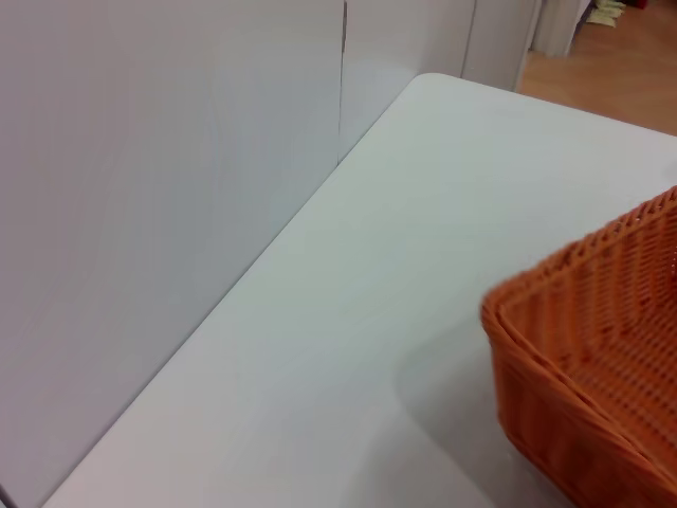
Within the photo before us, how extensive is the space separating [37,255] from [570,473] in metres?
0.30

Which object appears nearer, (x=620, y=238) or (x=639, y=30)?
(x=620, y=238)

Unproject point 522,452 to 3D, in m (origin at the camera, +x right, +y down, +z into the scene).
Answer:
(0.120, 0.123, 0.410)

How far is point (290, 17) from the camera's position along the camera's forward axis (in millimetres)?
460

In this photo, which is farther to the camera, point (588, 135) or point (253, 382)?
point (588, 135)

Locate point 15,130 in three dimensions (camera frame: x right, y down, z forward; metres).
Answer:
(-0.137, -0.055, 0.283)

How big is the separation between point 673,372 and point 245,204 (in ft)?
1.09

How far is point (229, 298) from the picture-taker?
0.51 meters

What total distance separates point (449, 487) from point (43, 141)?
0.30 meters

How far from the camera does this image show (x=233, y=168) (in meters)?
0.46

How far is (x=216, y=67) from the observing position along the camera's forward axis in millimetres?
401

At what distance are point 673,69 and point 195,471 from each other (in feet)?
8.69

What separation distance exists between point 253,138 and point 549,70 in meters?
2.27

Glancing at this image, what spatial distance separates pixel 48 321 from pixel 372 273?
269 millimetres

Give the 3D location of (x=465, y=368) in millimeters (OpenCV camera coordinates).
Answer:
(98, 82, 471)

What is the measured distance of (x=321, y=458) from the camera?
1.373 feet

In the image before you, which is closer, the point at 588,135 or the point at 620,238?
the point at 620,238

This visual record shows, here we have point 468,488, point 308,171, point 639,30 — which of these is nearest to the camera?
point 468,488

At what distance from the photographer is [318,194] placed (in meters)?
0.61

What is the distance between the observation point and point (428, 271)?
54.0 centimetres

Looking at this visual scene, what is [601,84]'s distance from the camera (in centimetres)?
240.4

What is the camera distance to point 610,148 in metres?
0.67

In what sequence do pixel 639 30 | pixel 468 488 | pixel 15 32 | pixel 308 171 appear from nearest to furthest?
pixel 15 32, pixel 468 488, pixel 308 171, pixel 639 30
